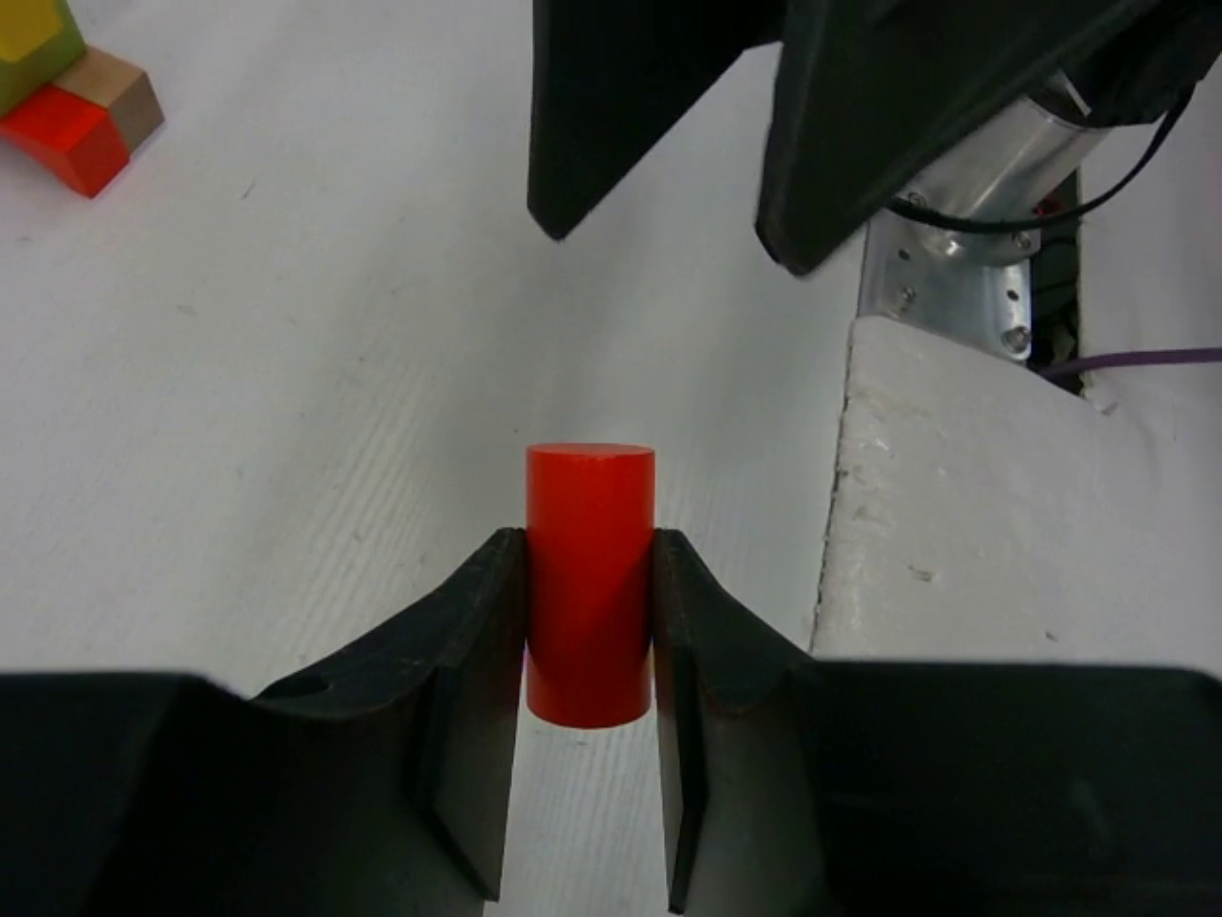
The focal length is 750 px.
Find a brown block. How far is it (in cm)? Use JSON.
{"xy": [100, 77], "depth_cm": 28.6}
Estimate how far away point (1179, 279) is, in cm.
43.1
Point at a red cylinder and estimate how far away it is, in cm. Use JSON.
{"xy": [587, 491], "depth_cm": 13.5}
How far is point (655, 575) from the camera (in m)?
0.12
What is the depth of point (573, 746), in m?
0.25
